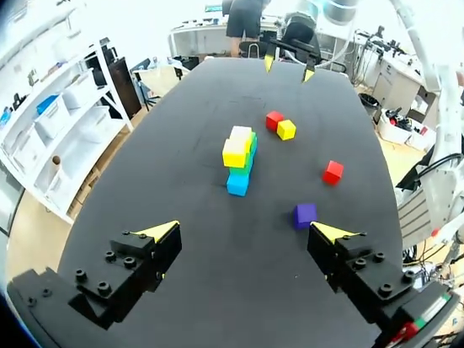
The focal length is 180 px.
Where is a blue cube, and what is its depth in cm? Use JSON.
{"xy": [238, 181], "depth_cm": 28.6}
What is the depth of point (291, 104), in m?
0.483
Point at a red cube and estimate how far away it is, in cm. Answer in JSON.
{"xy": [332, 174], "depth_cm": 29.6}
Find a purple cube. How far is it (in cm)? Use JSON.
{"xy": [306, 215], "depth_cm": 24.6}
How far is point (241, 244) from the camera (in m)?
0.248
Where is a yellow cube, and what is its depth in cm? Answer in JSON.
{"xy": [234, 152], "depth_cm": 24.8}
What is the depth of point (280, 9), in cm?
200.9
